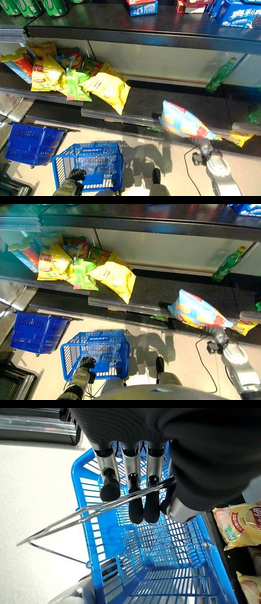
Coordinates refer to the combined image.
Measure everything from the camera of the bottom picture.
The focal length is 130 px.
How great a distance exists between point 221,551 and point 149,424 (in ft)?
1.89

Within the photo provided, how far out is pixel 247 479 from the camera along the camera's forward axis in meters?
0.05

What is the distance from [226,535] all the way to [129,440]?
536 millimetres

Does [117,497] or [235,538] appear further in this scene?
[235,538]

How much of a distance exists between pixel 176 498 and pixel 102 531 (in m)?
0.28

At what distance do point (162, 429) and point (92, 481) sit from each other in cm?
32.0

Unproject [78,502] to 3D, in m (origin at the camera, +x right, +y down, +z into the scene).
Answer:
(-0.125, -0.026, 0.294)

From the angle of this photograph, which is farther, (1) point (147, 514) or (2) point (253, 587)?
(2) point (253, 587)

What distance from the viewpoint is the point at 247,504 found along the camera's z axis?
425 millimetres

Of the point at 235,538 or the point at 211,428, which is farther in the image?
the point at 235,538

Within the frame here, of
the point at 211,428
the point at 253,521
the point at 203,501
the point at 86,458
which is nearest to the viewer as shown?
the point at 211,428

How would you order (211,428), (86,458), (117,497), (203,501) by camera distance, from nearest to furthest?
(211,428), (203,501), (117,497), (86,458)

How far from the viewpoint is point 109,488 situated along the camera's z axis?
4.50 inches

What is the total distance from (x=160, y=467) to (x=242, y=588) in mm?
582

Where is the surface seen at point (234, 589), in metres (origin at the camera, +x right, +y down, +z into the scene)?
(0.374, 0.283, 0.470)

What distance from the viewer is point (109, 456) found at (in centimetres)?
11.2

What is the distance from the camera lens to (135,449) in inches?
4.48

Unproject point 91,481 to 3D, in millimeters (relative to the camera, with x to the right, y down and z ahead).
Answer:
(-113, -85, 343)

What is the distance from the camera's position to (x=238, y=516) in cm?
44.0

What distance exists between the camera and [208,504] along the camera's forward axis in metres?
0.07

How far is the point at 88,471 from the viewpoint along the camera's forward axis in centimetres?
33.6

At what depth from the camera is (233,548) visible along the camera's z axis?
491 millimetres

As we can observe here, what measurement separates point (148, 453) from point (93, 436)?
0.196ft
